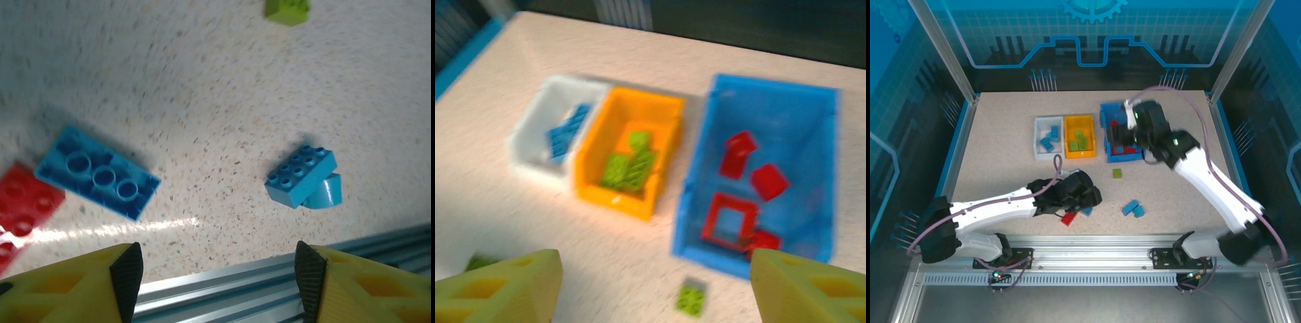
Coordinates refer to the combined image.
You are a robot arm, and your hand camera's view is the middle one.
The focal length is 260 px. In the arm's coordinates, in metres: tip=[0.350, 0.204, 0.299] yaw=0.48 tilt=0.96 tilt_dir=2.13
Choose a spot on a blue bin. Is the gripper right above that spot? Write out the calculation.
Blue bin: pixel (772, 91)
Going straight down, the gripper lands at: (681, 292)
Offset right in the image: about 0.133 m
Offset up in the image: about 0.228 m
Image right, in the arm's axes = (cos(yaw), sin(yaw)) = (cos(0.48), sin(0.48)) = (0.887, 0.462)
Image up, in the arm's axes = (-sin(yaw), cos(yaw)) = (-0.462, 0.887)
Move = offset right * image right + offset up * image up = 0.133 * (0.887, 0.462) + 0.228 * (-0.462, 0.887) = (0.013, 0.264) m
Goal = tip + move = (0.350, 0.204) + (0.013, 0.264) = (0.363, 0.468) m
Distance to move = sqrt(0.013^2 + 0.264^2) = 0.264 m
Lined up (within 0.02 m)? 0.264 >= 0.02, so no
